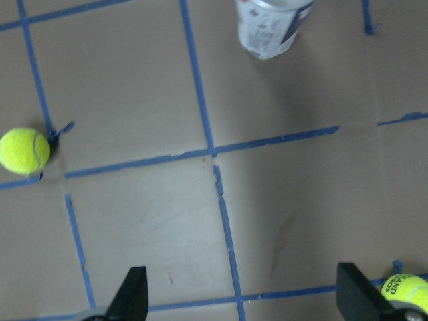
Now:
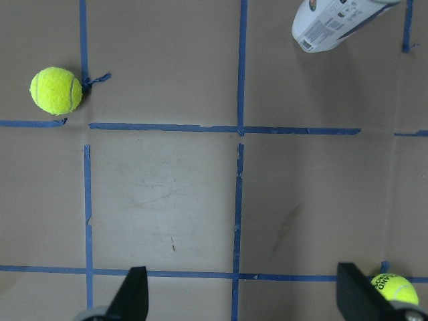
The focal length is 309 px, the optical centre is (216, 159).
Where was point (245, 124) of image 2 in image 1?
[215, 145]
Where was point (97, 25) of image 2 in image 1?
[51, 76]
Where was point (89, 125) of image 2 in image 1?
[64, 175]
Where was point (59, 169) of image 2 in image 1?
[46, 222]
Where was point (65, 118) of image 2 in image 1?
[41, 173]
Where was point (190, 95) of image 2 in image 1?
[155, 127]
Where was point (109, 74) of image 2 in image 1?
[72, 123]
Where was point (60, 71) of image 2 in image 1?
[21, 132]
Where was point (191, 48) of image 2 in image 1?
[145, 79]
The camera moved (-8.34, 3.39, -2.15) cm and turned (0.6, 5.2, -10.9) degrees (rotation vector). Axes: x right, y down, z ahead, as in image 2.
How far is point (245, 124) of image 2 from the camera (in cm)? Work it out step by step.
Match in image 1: (215, 145)
Lens distortion: small
With the camera's turn undone = (215, 145) rotated by (-0.6, -5.2, 10.9) degrees = (189, 146)
Disparity in x = 189 - 245 = -56 px
Pixels from centre = 189 - 216 = -27 px
Depth = (focal length * move right - pixels from centre * move ahead) / disparity = (309 * (-8.34) - (-27) * (-2.15)) / (-56) = (-2577.06 - 58.05) / (-56) = -2635.11 / (-56) = 47.1 cm
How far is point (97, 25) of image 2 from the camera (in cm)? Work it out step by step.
Match in image 1: (51, 76)
Lens distortion: small
With the camera's turn undone = (51, 76) rotated by (-0.6, -5.2, 10.9) degrees = (34, 41)
Disparity in x = 34 - 97 = -63 px
Pixels from centre = 34 - 216 = -182 px
Depth = (focal length * move right - pixels from centre * move ahead) / disparity = (309 * (-8.34) - (-182) * (-2.15)) / (-63) = (-2577.06 - 391.3) / (-63) = -2968.36 / (-63) = 47.1 cm
